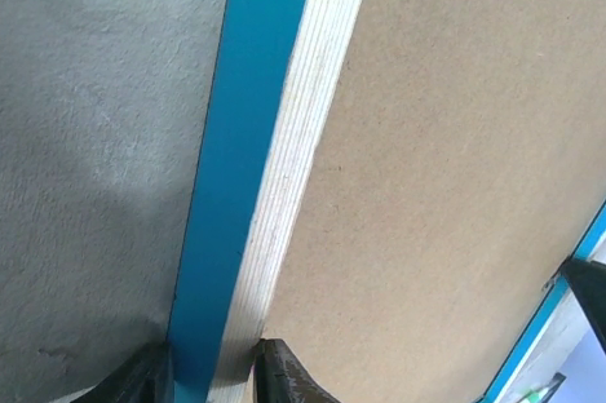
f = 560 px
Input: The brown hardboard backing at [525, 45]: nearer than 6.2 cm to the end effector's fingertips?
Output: No
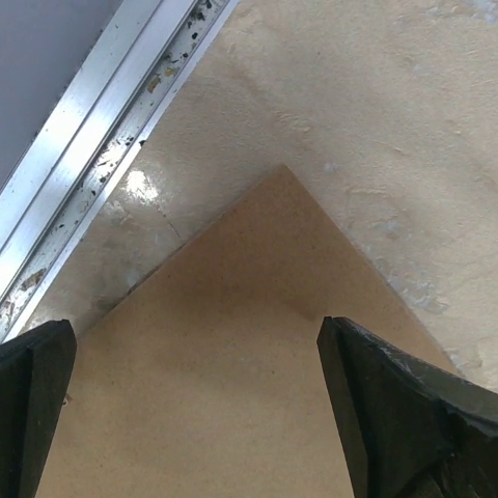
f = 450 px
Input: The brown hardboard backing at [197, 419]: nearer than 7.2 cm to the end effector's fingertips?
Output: Yes
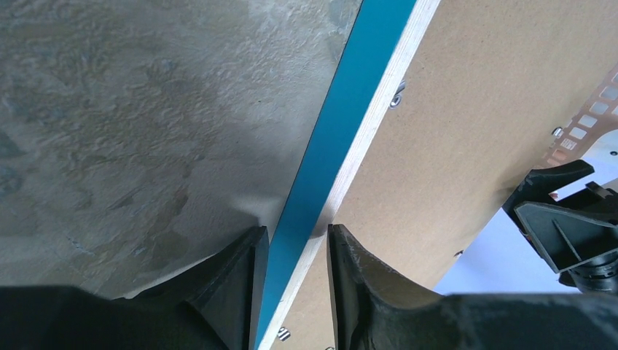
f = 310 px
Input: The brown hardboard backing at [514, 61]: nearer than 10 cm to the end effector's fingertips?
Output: No
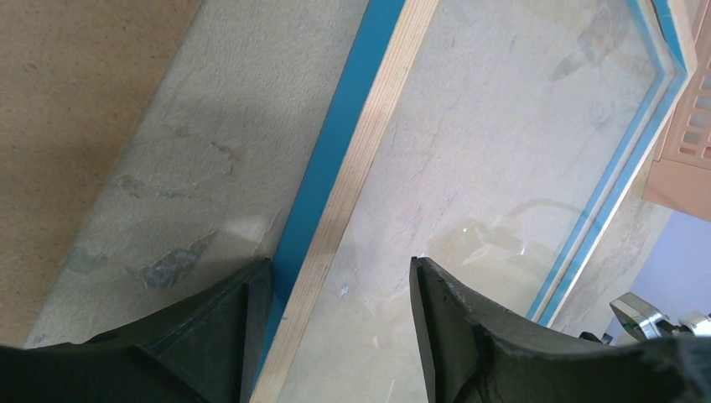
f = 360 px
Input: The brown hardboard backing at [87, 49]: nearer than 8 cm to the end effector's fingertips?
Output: No
